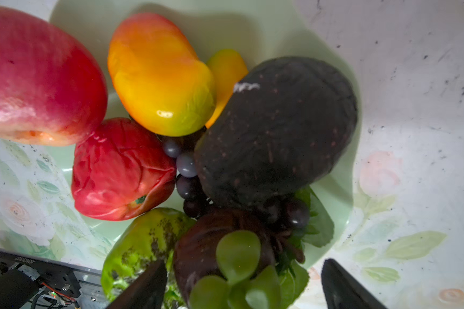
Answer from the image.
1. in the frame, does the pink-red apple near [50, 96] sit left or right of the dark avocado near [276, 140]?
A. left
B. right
A. left
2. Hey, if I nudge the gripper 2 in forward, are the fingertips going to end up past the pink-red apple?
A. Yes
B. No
A. Yes
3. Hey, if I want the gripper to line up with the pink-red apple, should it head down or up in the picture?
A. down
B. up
B. up
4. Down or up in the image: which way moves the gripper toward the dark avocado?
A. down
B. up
B. up
